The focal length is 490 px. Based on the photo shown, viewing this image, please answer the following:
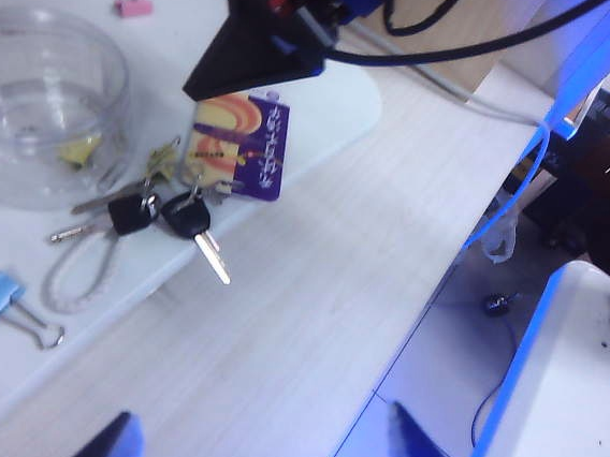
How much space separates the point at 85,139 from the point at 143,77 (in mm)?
122

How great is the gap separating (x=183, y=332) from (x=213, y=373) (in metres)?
0.036

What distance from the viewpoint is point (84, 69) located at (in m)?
0.345

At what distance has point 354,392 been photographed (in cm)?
35.2

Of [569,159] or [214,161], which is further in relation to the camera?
[569,159]

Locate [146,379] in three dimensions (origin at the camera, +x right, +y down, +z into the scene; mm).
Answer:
(-102, 97, 318)

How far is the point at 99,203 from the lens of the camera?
0.302 metres

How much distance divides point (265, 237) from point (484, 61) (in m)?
0.326

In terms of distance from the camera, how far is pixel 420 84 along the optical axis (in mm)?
565

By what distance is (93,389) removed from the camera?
0.306m

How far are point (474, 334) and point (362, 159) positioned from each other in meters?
0.971

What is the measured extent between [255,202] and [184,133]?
7.3cm

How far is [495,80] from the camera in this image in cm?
60.7

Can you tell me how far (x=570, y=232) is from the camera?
59.54 inches

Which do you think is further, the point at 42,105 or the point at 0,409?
the point at 42,105

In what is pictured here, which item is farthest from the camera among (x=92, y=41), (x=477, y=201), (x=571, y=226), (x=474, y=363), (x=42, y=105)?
(x=571, y=226)

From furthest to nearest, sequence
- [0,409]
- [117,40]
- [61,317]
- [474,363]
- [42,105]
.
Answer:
[474,363], [117,40], [42,105], [61,317], [0,409]

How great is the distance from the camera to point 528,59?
2.006 feet

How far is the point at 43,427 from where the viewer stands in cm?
28.8

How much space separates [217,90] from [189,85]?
0.053 feet

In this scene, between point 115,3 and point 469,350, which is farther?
point 469,350

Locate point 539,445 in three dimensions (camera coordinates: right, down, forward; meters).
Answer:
(0.170, 0.158, 0.355)

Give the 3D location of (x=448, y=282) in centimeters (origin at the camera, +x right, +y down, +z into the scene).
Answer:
(40.0, 15.1, 135.7)
